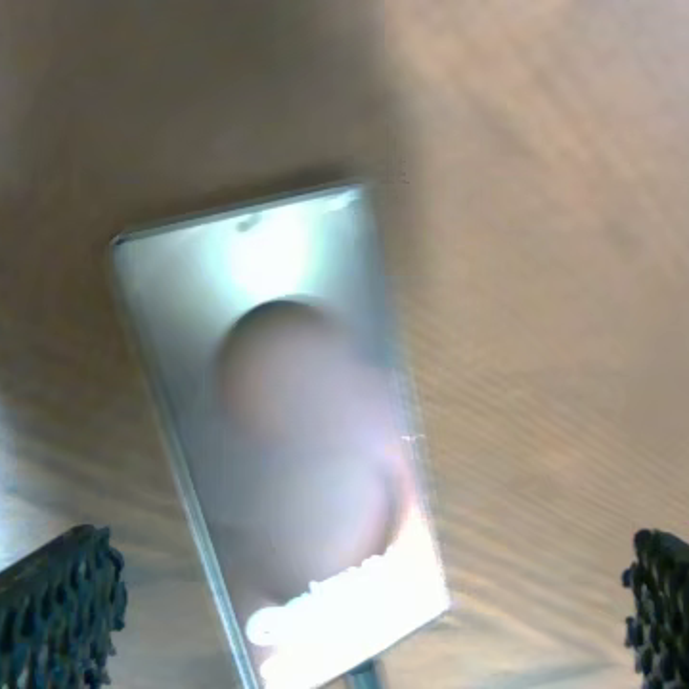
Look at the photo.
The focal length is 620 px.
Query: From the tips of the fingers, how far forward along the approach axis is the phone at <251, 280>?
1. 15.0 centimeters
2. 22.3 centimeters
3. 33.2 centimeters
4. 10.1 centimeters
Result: 4. 10.1 centimeters
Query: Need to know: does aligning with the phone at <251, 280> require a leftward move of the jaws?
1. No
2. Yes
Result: 2. Yes
